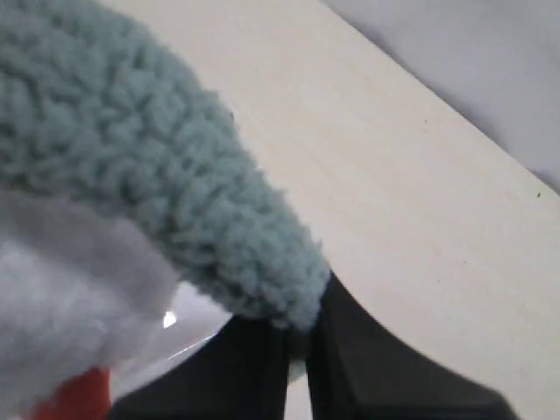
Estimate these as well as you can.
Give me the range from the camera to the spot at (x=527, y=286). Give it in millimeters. That's 486 mm.
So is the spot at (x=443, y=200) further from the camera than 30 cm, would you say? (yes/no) yes
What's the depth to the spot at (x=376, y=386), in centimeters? Maybe 5.8 cm.
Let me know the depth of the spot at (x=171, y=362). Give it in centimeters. 28.2 cm from the camera.
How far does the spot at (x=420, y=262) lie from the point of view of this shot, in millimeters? Roughly 414 mm from the viewpoint.
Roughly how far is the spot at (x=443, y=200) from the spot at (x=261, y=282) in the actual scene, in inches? Roughly 16.0 in in a straight line.
